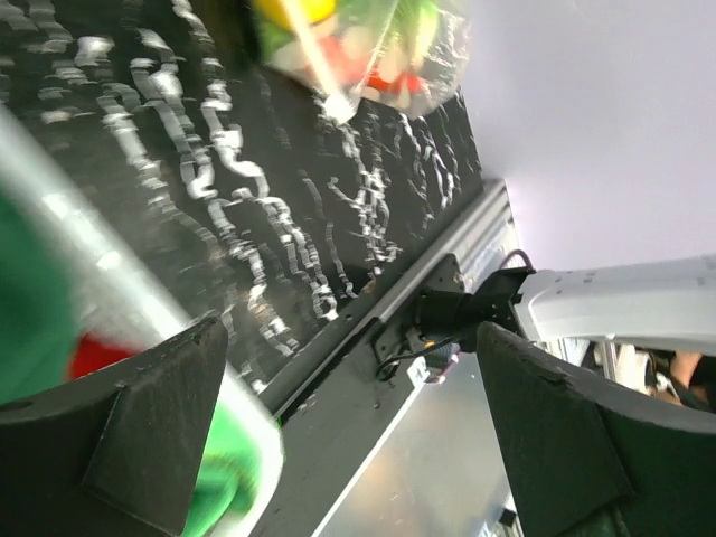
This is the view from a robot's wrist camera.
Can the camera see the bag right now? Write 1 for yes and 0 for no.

1

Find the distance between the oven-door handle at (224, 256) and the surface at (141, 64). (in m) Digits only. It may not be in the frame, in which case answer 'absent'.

absent

